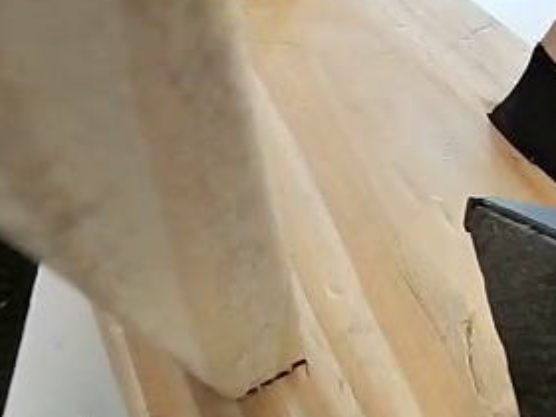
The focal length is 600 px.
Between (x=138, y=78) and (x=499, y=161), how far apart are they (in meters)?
0.144

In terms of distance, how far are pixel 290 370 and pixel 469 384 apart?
1.55 inches

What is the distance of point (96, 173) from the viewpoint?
0.056 metres

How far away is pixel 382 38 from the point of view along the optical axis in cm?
20.7

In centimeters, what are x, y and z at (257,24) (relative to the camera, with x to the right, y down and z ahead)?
(-0.7, -6.5, 21.1)

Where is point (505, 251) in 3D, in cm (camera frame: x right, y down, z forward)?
(3.2, 0.6, 8.8)

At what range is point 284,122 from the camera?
18.0 centimetres

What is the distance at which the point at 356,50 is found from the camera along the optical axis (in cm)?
20.1

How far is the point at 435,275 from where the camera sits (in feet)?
0.501

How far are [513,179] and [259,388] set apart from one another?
0.303 ft

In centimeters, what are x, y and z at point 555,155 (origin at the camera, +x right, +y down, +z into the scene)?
(7.6, -1.5, 17.1)

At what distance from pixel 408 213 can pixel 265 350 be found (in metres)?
0.067

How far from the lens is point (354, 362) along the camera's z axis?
0.451 feet

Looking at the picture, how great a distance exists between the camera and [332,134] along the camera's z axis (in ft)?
0.579

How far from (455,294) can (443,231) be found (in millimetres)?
19

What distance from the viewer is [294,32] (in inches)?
8.17

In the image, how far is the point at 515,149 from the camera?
178 mm
